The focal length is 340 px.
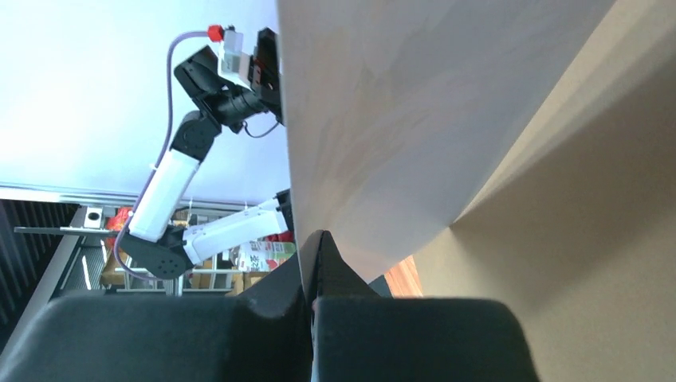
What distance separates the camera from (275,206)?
0.679 meters

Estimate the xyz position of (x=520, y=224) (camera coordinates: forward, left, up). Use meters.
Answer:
(0.338, -0.184, -0.036)

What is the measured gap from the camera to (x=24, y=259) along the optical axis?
3.812 metres

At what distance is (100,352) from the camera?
0.030m

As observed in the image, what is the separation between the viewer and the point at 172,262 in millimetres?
626

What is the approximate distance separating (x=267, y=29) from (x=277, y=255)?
707 millimetres

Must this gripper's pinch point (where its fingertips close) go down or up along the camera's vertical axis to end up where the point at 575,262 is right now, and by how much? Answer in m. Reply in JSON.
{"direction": "down", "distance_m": 0.042}

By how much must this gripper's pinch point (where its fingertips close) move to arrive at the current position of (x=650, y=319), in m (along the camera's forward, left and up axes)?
(0.087, -0.225, -0.071)

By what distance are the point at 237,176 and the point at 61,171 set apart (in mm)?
438

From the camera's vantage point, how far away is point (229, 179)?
3.271 ft

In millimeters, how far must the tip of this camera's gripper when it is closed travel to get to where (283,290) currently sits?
69

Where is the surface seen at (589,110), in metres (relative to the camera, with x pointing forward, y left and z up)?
(0.286, -0.215, 0.067)

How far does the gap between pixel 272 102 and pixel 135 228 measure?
335 millimetres

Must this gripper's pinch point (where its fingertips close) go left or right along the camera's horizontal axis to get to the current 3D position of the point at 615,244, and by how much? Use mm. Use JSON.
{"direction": "right", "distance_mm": 220}

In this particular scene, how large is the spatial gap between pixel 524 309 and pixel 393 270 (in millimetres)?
248

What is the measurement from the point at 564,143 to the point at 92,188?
3.480ft

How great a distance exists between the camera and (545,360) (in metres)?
0.301

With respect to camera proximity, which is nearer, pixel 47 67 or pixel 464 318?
pixel 464 318

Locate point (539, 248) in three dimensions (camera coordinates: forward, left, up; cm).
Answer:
(31.7, -19.0, -5.6)

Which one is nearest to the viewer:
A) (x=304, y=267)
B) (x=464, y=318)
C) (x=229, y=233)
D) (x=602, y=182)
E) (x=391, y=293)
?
(x=464, y=318)

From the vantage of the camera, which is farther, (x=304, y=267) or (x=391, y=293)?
(x=391, y=293)

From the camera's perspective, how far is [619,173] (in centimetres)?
26.2

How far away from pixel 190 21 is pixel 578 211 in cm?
76.9

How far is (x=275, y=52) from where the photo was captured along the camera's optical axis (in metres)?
0.528

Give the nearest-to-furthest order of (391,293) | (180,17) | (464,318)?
(464,318) → (391,293) → (180,17)

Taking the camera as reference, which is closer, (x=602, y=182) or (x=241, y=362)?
(x=241, y=362)

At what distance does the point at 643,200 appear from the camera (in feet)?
0.805
